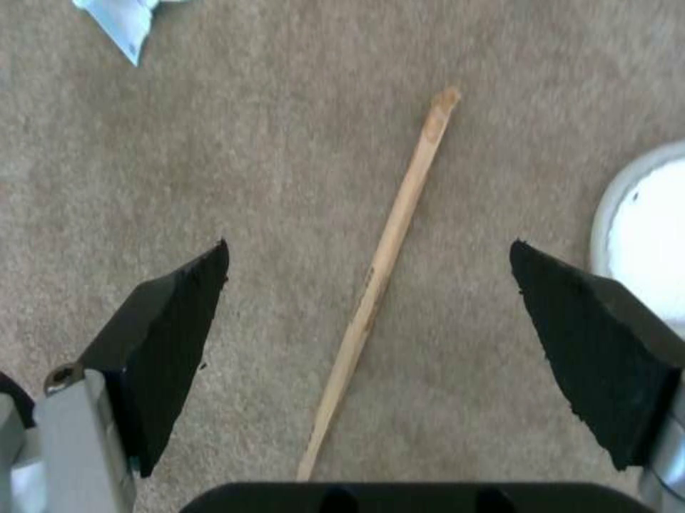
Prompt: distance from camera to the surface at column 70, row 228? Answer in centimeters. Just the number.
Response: 31.7

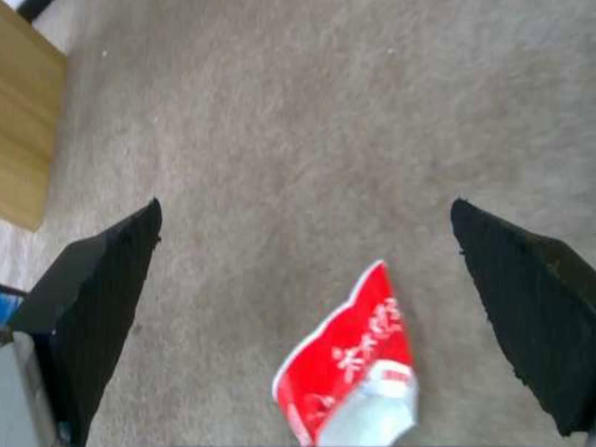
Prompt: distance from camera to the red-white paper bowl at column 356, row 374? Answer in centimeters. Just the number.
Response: 31.3

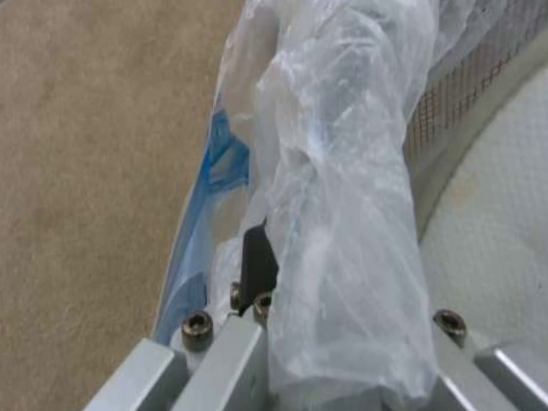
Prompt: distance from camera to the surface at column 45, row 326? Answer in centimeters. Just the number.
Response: 42.0

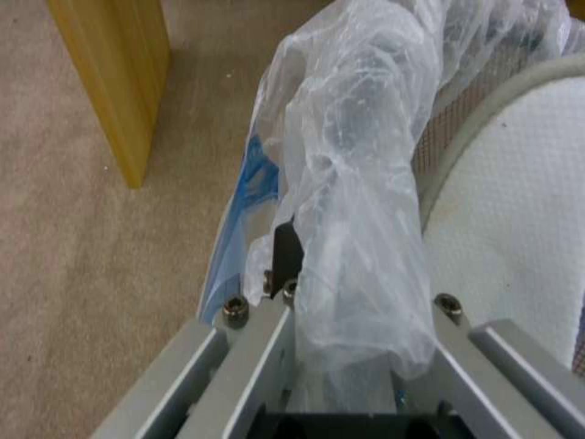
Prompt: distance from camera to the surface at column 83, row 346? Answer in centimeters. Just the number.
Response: 44.5

